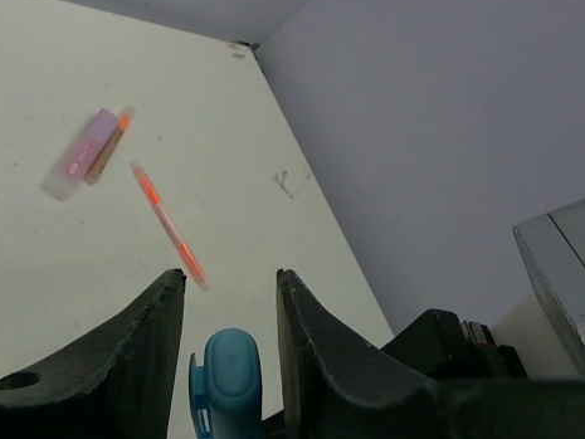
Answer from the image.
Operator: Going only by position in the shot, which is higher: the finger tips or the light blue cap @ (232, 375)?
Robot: the finger tips
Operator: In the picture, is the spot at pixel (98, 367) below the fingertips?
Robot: yes
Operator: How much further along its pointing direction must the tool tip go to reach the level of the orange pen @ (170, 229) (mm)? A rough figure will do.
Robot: 232
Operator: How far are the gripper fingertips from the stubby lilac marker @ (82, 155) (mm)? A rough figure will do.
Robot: 352
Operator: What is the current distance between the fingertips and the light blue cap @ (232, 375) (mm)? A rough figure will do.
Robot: 40
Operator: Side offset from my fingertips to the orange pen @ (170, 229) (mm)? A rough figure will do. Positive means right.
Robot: -85
